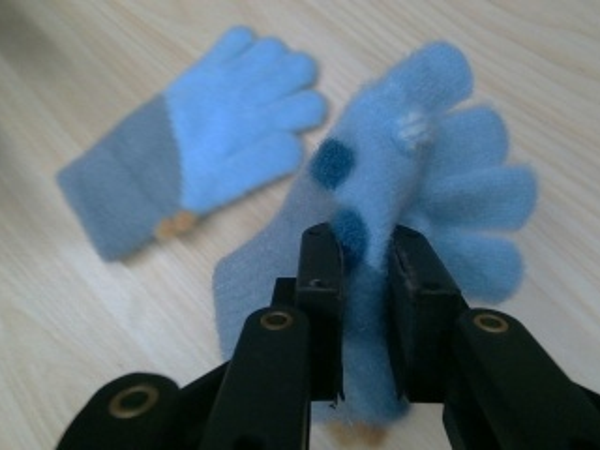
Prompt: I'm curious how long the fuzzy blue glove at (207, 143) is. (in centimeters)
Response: 14

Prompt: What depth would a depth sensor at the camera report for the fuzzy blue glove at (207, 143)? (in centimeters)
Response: 19

